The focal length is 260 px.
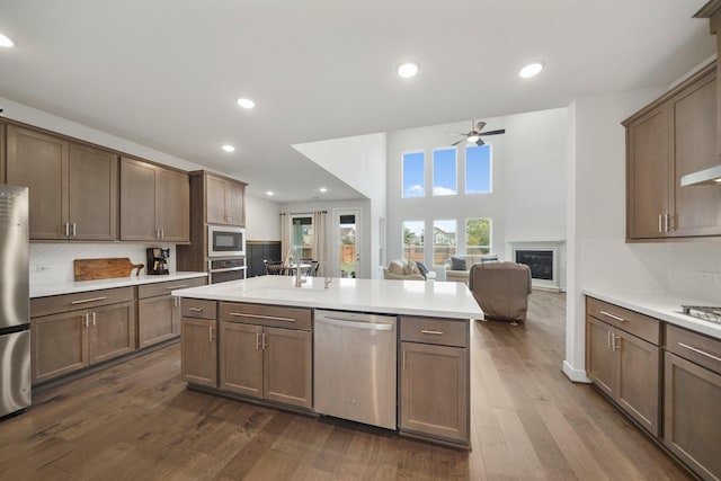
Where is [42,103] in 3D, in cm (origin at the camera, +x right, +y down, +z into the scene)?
(-286, -124, 237)

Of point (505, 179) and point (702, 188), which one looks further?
point (505, 179)

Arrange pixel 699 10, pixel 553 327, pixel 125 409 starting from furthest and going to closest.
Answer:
1. pixel 553 327
2. pixel 125 409
3. pixel 699 10

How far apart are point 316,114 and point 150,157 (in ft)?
8.40

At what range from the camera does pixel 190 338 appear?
7.34 feet

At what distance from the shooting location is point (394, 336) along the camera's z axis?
5.56 feet

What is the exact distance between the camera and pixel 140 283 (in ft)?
9.58

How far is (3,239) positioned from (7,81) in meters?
1.25

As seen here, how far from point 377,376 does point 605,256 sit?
2255mm

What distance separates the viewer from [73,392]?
7.43 ft

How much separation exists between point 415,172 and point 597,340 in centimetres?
811

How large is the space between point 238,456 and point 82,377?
7.01ft

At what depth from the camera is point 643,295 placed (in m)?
2.07

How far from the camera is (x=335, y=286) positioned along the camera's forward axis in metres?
2.45

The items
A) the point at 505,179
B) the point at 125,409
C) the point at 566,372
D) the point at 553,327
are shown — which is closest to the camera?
the point at 125,409

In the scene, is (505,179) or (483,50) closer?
(483,50)

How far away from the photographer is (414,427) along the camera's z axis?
5.46ft

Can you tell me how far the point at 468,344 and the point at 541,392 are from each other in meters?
1.29

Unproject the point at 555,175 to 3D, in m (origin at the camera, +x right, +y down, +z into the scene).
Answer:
(5.32, -1.78, 7.16)

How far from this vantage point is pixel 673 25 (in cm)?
155

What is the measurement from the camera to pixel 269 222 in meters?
7.40

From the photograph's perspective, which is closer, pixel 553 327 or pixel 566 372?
pixel 566 372

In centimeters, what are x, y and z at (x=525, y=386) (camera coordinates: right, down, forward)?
(146, 129, 232)
